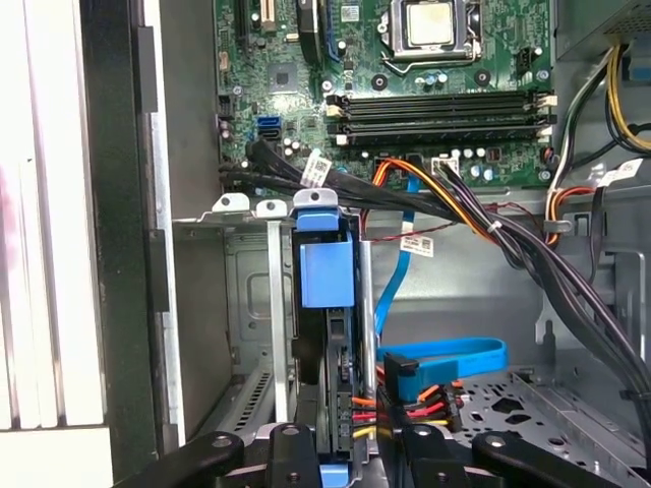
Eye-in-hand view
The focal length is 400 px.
Operator: From the camera, how far is the spot at 375,273?
Robot: 32.0 cm
Operator: Farther one, the motherboard at 426,103 or the spot at 138,52?
Robot: the motherboard at 426,103
Operator: Who is nearer to the camera, the disk at 327,272 or the drive cage at 243,306?
Robot: the disk
Operator: Would the spot at 464,147 be farther from the viewpoint than the spot at 620,166? Reply YES or NO.
Robot: YES
